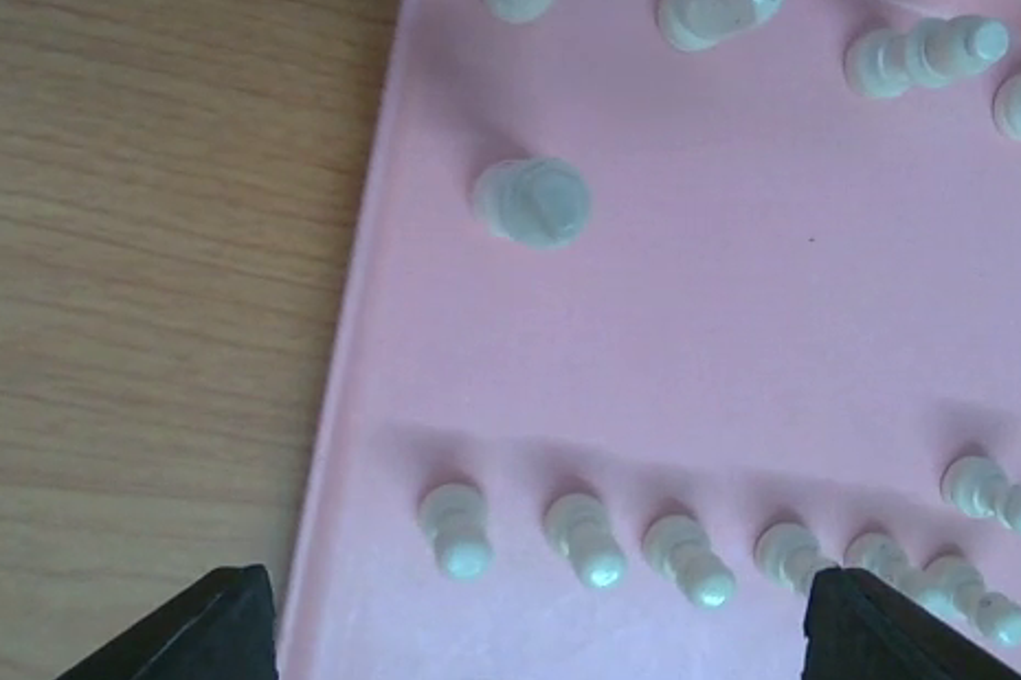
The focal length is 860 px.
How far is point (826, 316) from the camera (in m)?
0.216
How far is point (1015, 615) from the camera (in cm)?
20.8
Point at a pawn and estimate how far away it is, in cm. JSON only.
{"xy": [679, 553], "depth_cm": 20.6}
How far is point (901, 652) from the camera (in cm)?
7.1
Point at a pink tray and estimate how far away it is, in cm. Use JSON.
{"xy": [824, 290], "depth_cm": 21.5}
